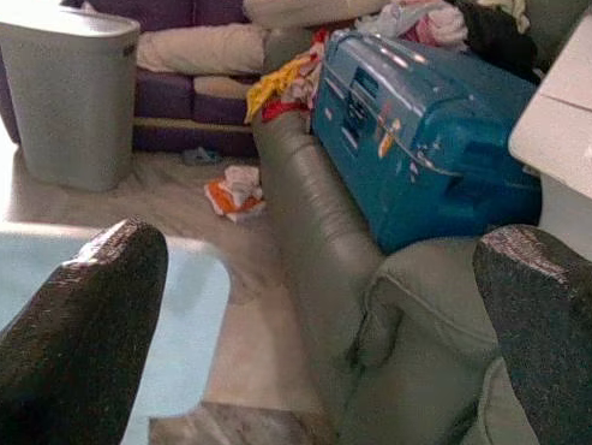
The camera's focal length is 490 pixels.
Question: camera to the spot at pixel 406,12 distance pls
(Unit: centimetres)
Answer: 126.4 cm.

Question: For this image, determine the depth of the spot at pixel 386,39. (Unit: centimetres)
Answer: 106.8 cm.

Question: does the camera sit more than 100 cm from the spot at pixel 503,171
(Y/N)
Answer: N.

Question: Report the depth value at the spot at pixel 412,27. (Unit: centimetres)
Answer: 125.4 cm.

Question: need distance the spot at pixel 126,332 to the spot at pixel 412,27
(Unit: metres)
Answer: 1.327 m.

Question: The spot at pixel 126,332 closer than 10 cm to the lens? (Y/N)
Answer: Y.

